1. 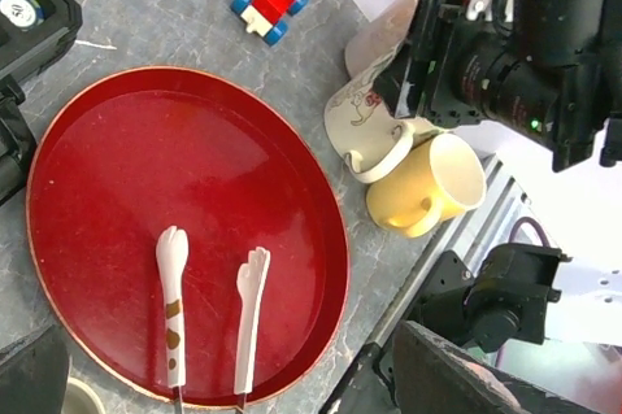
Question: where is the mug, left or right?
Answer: right

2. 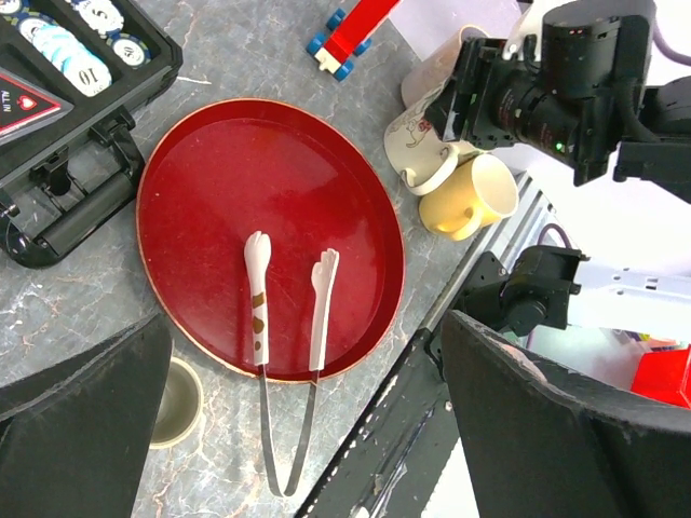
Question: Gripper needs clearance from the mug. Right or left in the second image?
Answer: left

